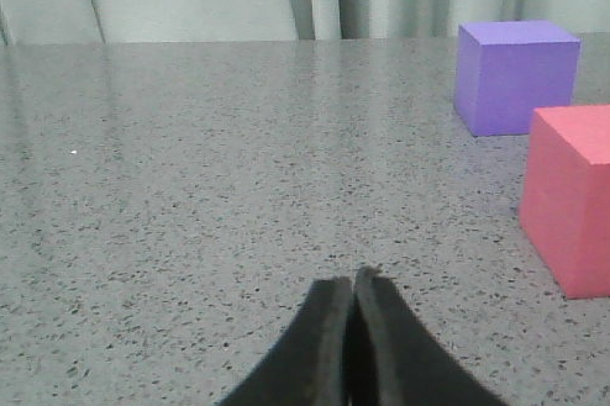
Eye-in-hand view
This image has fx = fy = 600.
Would lifting the purple cube @ <515, 66> straight up in the picture leave it on the left side of the image?
Answer: no
Which half of the photo, left or right, would you crop off to get rid of the purple cube @ <515, 66>?
Answer: right
